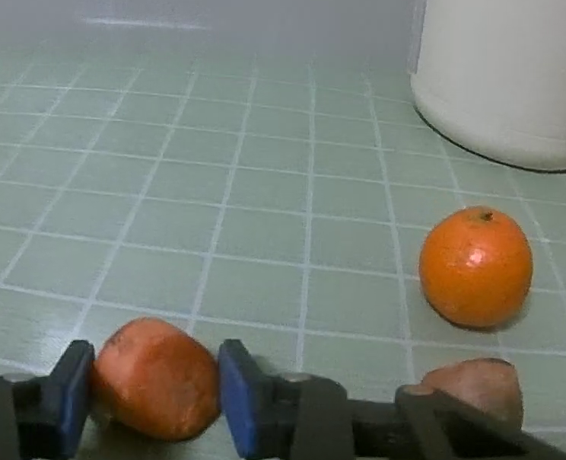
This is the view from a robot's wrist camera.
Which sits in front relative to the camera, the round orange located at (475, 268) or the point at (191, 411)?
The point at (191, 411)
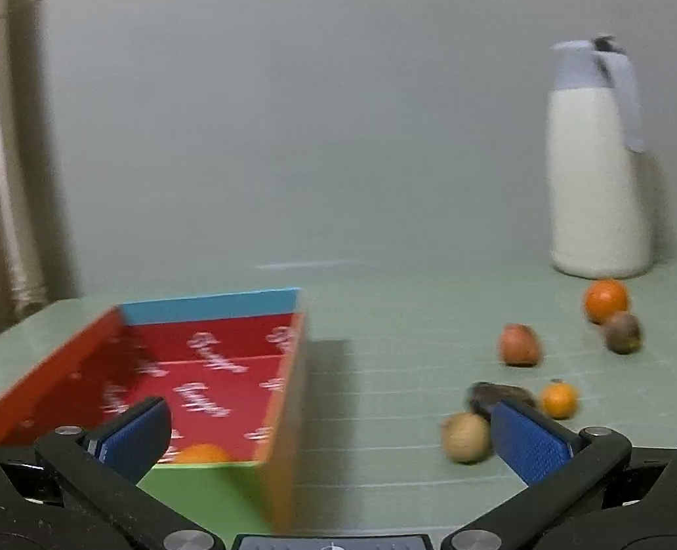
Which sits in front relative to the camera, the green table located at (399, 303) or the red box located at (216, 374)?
The red box
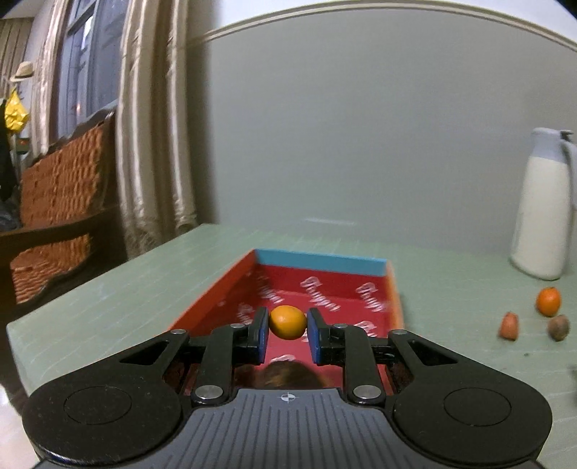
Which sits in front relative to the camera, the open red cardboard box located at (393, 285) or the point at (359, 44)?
The open red cardboard box located at (393, 285)
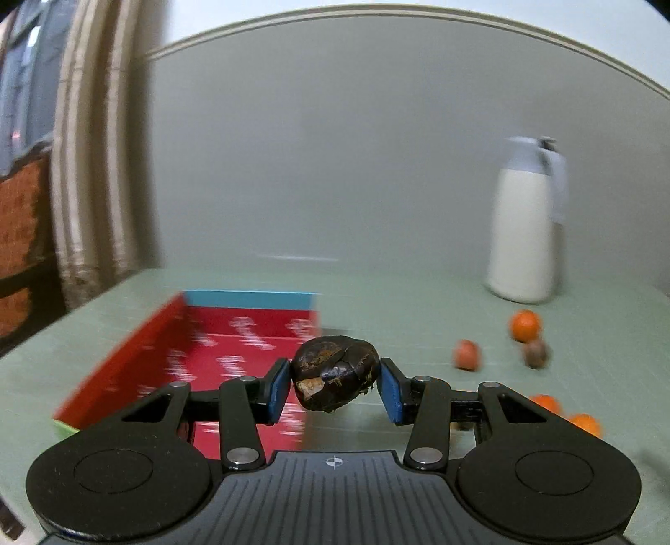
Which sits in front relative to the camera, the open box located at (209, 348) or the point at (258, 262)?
The open box located at (209, 348)
